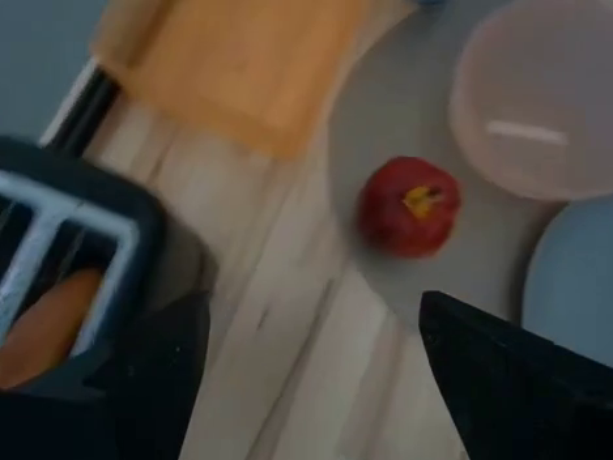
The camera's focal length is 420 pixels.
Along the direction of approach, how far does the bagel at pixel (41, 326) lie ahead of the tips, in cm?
It's 6.8 centimeters.

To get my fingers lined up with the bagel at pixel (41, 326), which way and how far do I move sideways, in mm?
From here, 121 millimeters left.

